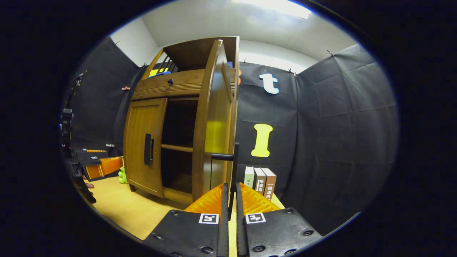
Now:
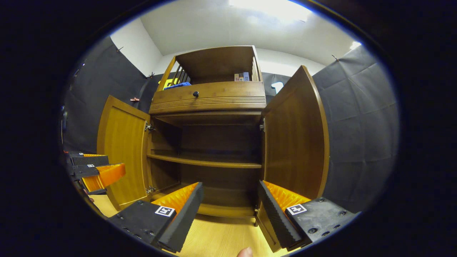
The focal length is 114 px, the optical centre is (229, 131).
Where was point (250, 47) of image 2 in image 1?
[234, 37]
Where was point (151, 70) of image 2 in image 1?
[144, 61]
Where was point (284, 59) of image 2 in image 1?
[280, 54]
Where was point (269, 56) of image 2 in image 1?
[265, 50]
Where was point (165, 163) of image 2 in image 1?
hidden
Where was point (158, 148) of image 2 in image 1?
hidden
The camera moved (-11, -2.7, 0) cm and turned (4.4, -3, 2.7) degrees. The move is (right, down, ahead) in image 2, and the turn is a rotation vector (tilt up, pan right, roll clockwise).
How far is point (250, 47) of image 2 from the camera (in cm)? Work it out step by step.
In image 1: (234, 37)
Lens distortion: too large to triangulate
Estimated depth ≈ 56.3 cm
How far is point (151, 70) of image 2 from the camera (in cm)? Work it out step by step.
In image 1: (144, 61)
Lens distortion: too large to triangulate
Estimated depth ≈ 144.5 cm
